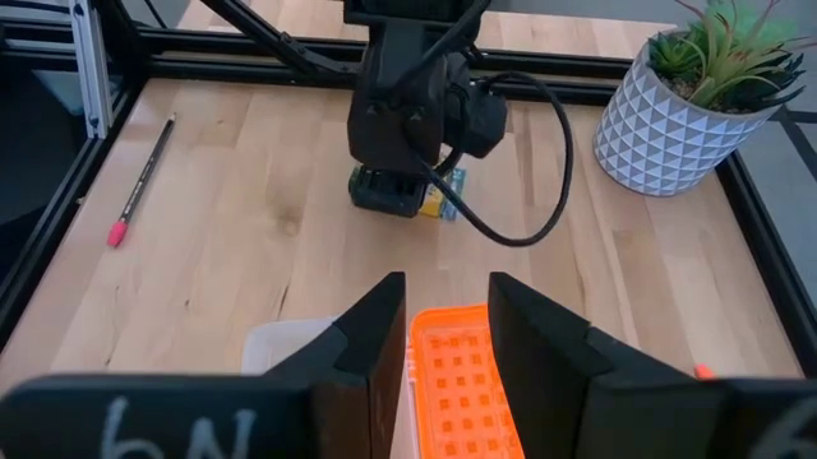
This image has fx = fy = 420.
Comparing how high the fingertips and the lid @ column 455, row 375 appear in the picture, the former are higher.
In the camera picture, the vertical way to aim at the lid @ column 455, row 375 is down.
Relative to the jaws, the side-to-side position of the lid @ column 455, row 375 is 3.0 centimetres to the right.
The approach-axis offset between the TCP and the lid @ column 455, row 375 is 18.9 centimetres.
